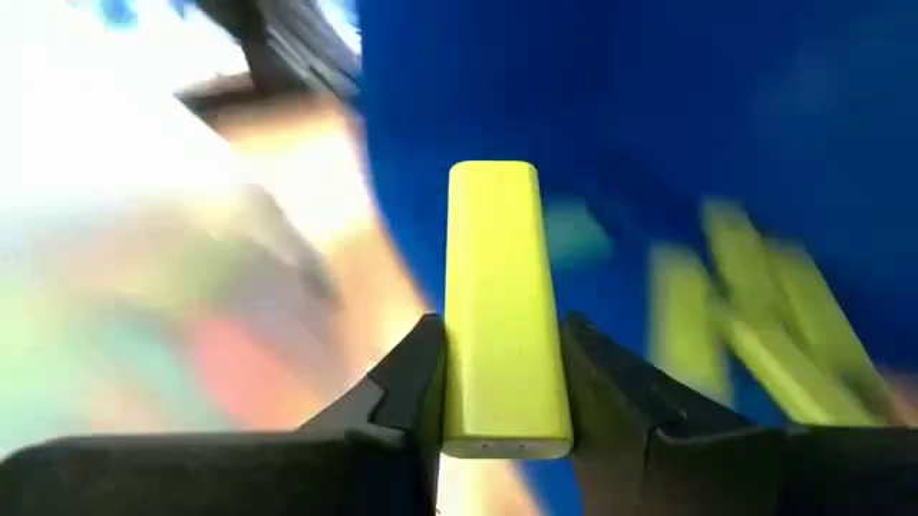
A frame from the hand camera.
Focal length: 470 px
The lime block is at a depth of 9.9 cm.
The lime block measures 2.3 cm across.
